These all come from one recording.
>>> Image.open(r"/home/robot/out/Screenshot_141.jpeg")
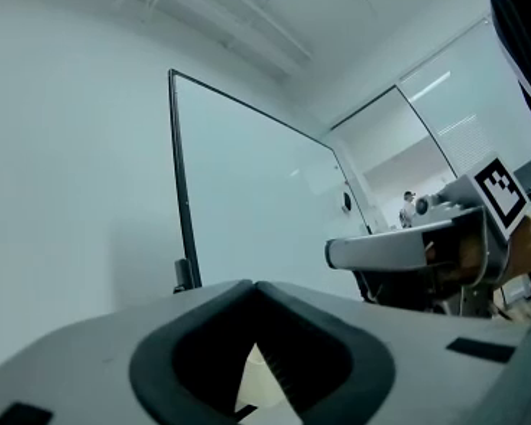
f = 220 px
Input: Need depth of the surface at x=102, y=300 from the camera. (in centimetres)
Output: 55.8
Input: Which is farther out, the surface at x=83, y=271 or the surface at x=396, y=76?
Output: surface at x=396, y=76
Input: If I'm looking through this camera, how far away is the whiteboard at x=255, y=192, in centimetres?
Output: 57.8
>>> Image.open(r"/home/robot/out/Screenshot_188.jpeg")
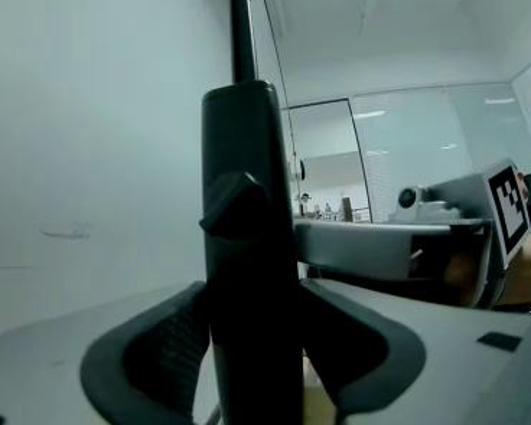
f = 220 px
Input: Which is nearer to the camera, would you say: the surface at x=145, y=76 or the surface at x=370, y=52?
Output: surface at x=145, y=76
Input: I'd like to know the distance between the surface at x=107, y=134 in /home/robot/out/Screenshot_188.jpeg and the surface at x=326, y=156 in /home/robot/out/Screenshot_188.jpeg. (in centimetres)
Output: 272.3
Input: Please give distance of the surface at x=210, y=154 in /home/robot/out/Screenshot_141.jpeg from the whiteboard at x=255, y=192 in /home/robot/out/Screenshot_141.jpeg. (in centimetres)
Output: 16.0
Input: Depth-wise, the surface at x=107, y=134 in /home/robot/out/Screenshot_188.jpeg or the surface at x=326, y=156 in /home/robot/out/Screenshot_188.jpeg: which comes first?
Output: surface at x=107, y=134 in /home/robot/out/Screenshot_188.jpeg
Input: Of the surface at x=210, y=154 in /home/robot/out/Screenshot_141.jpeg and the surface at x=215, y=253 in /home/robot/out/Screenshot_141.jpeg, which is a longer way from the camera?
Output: surface at x=210, y=154 in /home/robot/out/Screenshot_141.jpeg
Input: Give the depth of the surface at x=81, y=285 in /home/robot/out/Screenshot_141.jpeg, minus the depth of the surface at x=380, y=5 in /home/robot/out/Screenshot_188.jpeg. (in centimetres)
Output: -122.2
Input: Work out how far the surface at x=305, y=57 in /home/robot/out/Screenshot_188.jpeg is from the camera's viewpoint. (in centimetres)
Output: 220.7
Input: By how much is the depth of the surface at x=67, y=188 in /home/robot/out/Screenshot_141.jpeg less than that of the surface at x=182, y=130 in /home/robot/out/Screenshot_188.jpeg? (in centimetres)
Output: 26.9
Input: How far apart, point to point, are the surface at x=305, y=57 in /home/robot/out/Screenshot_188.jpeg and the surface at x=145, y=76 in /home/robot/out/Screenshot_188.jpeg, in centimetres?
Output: 234.4
